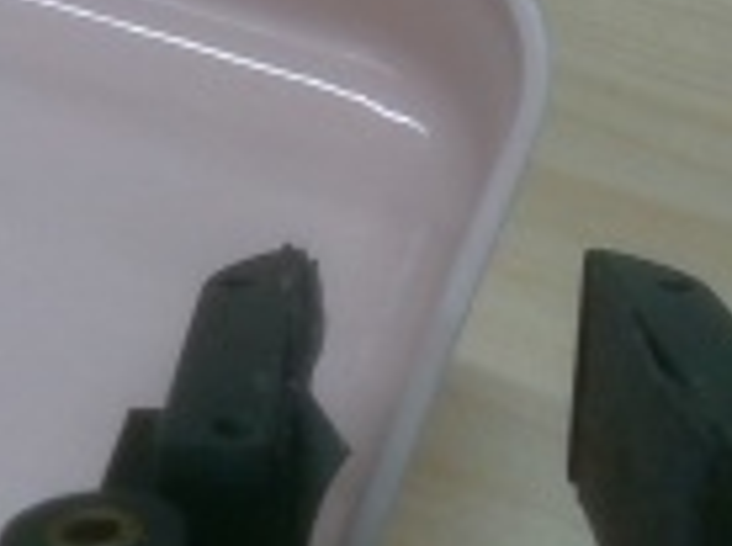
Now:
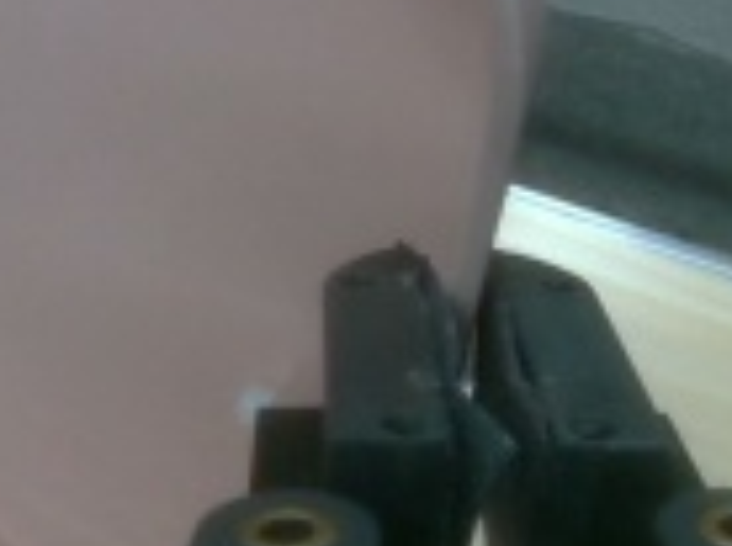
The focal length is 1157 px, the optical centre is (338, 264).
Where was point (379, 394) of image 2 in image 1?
on the gripper
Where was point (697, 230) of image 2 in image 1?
out of view
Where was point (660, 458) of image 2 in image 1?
on the gripper
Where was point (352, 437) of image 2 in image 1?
on the gripper
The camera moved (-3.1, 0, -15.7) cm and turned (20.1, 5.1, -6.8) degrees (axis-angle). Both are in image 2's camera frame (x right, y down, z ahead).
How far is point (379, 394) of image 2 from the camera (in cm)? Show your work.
In image 1: it moves with the camera, so can't triangulate
Depth: about 8.1 cm
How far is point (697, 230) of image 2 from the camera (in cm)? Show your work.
In image 1: out of view, so can't triangulate
Depth: about 140.1 cm
